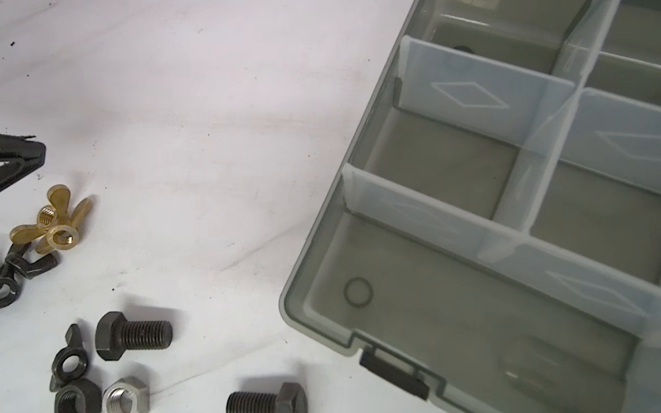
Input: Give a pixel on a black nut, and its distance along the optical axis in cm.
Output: x=79, y=401, 20 cm
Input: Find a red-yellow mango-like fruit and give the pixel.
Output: Not in the image
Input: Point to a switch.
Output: Switch not found
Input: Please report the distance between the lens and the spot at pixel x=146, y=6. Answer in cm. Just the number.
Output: 28
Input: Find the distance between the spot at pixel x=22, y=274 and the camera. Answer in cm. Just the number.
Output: 22
